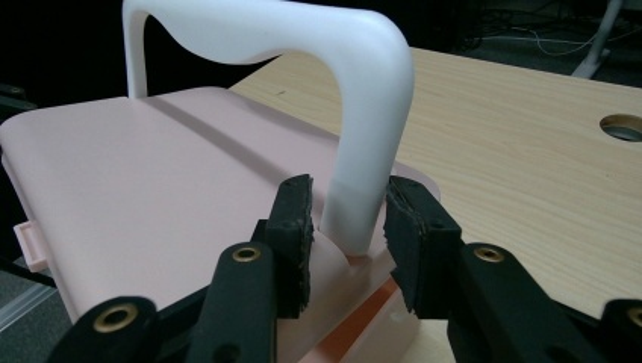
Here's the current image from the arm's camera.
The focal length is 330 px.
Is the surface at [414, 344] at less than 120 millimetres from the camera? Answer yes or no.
no
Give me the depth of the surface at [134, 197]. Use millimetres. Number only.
130
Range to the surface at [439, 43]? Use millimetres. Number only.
1787
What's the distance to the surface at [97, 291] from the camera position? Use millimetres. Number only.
85
